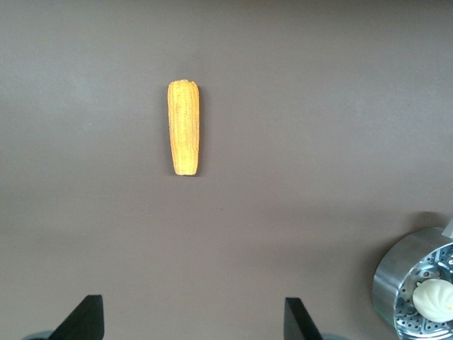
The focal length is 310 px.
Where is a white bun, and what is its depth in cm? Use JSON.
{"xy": [437, 299], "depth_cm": 55.4}
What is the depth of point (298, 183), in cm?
56.1
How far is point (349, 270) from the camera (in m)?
0.59
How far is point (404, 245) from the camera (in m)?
0.56
